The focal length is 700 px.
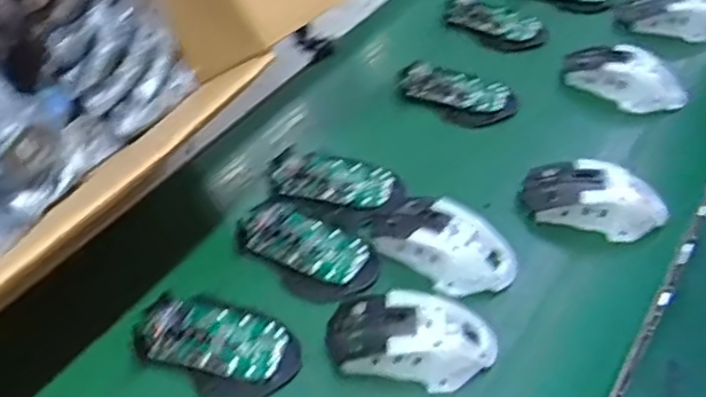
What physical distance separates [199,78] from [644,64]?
42.0 centimetres

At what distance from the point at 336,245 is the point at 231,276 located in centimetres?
8.6

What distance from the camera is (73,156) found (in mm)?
498

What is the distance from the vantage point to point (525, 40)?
76.1 cm

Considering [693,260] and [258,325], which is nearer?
[258,325]

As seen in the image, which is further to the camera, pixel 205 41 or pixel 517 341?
pixel 517 341

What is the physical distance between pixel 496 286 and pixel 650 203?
15.8 cm

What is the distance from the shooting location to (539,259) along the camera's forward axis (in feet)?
1.966

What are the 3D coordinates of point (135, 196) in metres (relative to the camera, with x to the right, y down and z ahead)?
(-0.193, -0.002, 0.613)

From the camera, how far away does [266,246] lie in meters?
0.548

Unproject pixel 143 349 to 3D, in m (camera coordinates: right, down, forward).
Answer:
(-0.147, 0.106, 0.480)

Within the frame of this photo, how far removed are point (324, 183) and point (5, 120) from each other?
0.252 m

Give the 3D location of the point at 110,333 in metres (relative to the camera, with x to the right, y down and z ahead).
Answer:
(-0.194, 0.108, 0.547)

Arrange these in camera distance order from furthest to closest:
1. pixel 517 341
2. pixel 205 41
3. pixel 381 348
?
1. pixel 517 341
2. pixel 205 41
3. pixel 381 348

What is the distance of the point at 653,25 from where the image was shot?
0.791m

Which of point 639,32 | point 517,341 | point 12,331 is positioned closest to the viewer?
point 517,341

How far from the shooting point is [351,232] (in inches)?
22.11

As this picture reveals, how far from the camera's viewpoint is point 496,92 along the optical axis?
2.261 feet

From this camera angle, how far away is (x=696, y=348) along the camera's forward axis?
50.0cm

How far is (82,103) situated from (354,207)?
23.0 centimetres

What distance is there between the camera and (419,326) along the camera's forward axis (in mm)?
471

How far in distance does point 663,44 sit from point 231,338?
23.68 inches

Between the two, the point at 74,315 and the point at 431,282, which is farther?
the point at 74,315
